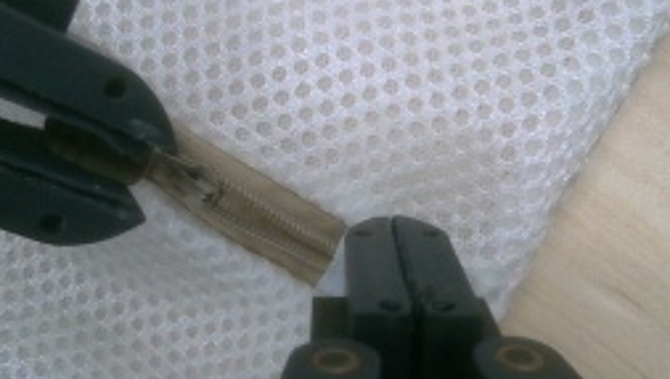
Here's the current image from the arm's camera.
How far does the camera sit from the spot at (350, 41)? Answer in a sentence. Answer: The spot at (350, 41) has a depth from the camera of 11.2 centimeters.
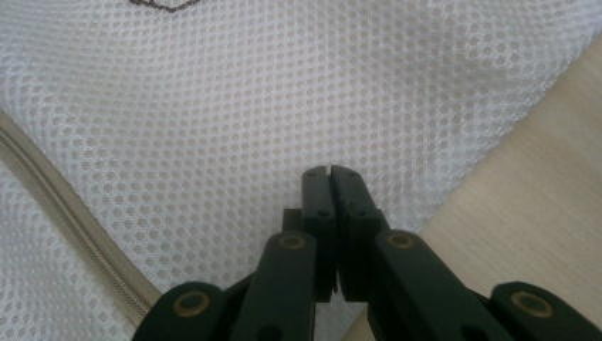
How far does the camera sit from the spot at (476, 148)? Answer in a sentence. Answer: The spot at (476, 148) has a depth from the camera of 10.3 centimeters.
